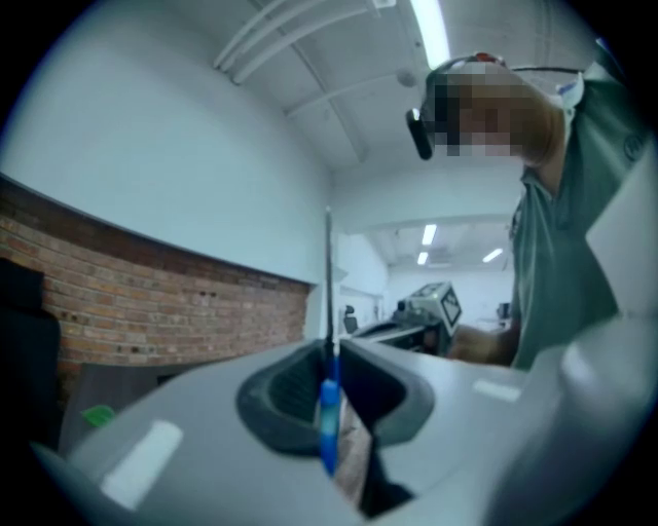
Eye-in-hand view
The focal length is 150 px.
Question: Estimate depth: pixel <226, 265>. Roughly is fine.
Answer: 0.9 m.

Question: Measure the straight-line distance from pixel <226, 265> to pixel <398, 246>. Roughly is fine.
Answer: 4.5 m.

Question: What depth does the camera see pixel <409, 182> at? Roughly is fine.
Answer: 1.5 m.

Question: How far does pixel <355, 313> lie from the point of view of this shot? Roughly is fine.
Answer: 2.9 m.

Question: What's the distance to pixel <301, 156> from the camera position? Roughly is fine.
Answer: 1.4 m.

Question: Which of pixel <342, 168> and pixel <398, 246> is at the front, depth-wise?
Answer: Pixel <342, 168>.

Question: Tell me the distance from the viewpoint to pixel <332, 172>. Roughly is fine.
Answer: 2.1 m.

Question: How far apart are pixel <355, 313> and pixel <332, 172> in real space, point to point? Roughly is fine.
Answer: 2.5 m.

